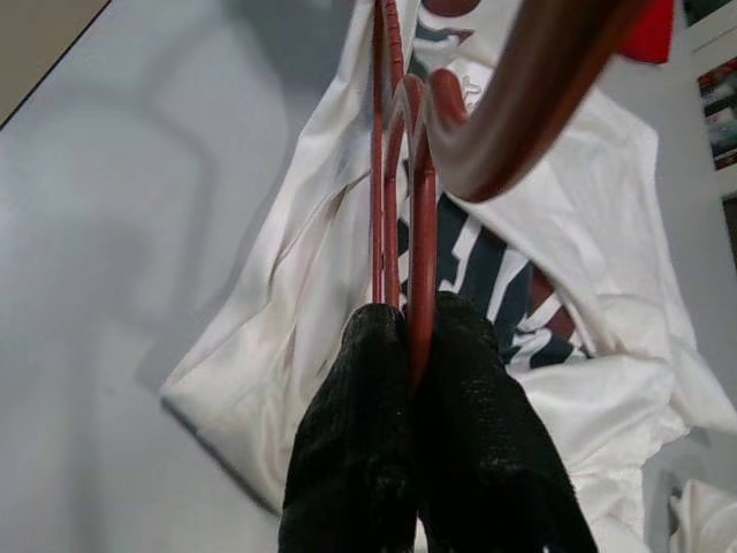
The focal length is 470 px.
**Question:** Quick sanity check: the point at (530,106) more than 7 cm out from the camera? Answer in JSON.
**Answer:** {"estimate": false}

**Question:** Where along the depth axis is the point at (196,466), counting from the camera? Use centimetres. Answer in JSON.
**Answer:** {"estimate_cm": 16.5}

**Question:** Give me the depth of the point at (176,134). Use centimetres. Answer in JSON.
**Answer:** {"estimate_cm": 20.1}

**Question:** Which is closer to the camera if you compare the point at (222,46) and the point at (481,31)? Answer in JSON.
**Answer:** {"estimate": "point at (222,46)"}

